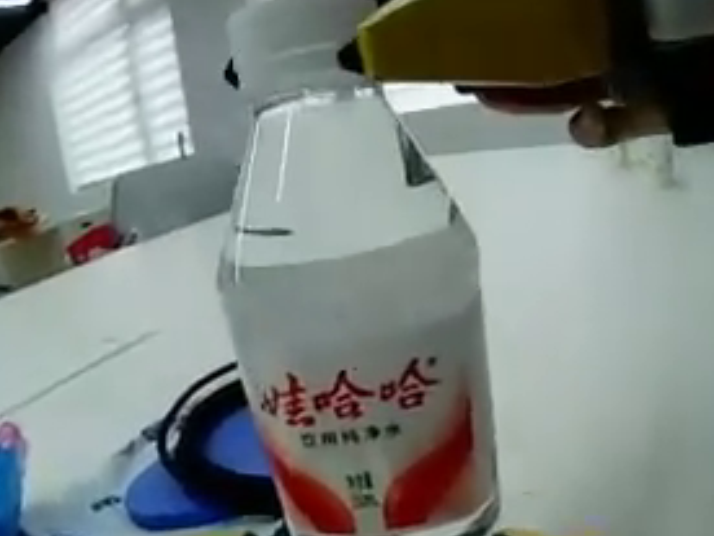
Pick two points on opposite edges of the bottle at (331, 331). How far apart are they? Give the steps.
Real size ≈ 4.9 cm
Opposite edges: (233, 341), (483, 318)
Apparent size = √((483 - 233)² + (341 - 318)²) = 251 px
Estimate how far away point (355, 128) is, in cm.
10.2
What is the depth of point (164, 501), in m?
0.21
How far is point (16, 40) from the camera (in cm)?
364.0
